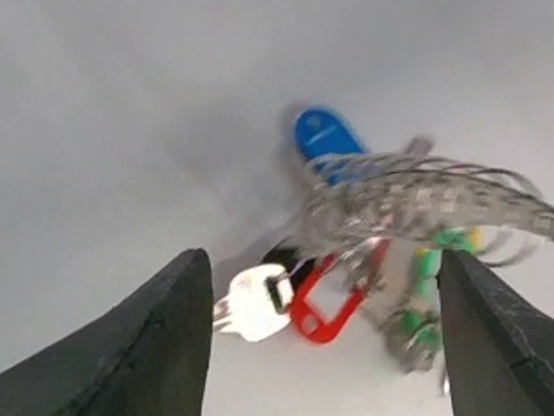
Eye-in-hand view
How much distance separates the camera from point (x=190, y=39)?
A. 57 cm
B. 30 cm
B
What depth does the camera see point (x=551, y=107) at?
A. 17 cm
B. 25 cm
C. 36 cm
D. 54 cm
C
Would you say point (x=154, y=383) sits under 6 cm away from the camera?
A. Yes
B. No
B
